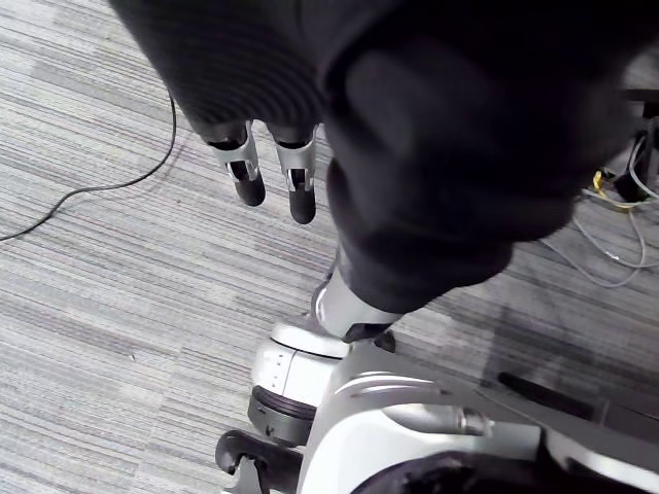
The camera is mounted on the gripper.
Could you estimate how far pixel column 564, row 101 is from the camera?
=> 5.1 centimeters
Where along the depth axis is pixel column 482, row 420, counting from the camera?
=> 12.6 centimeters
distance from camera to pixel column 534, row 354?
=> 60.4 centimeters
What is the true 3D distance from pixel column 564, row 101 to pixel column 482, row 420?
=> 12.0 centimeters
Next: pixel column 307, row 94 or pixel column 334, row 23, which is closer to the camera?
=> pixel column 334, row 23
